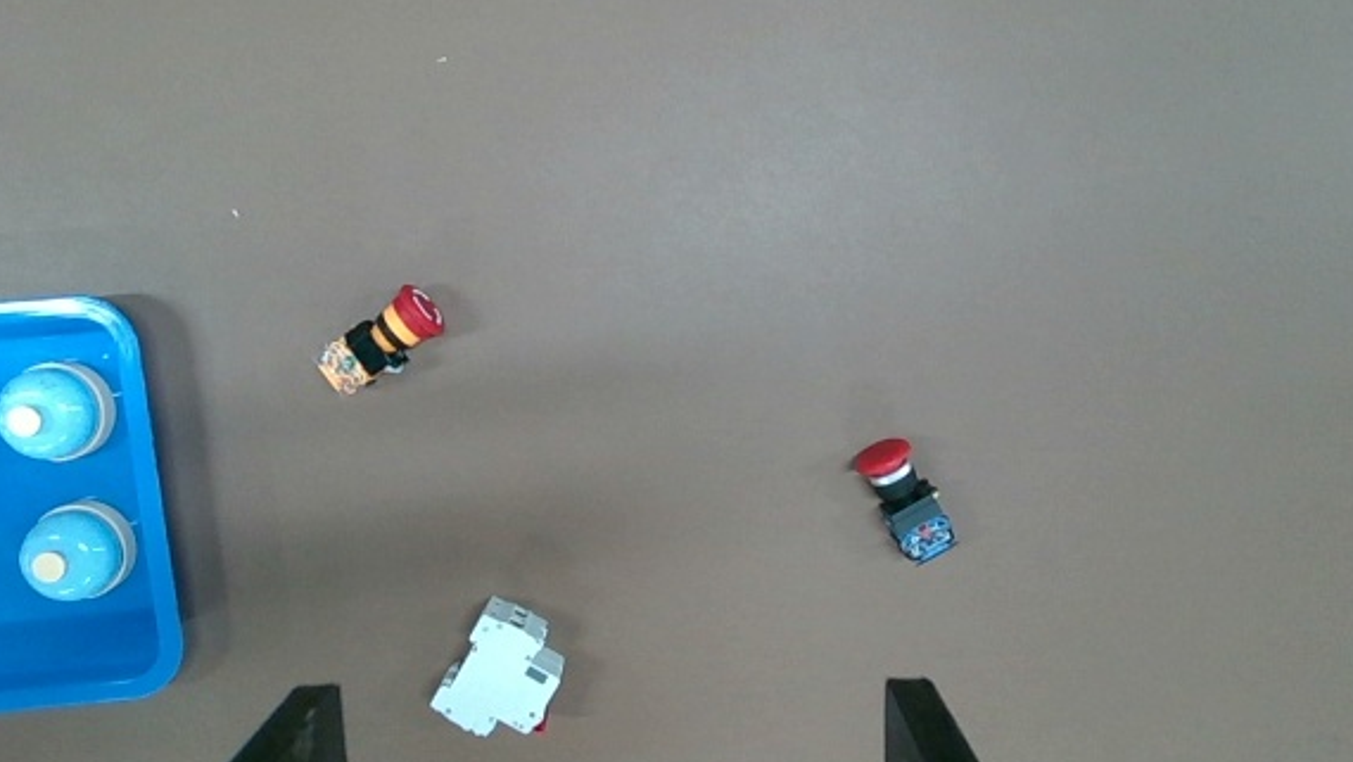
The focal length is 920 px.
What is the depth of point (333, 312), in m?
0.602
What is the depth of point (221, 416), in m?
0.608
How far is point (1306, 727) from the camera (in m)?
0.648
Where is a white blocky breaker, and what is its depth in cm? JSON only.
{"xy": [509, 675], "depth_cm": 59.5}
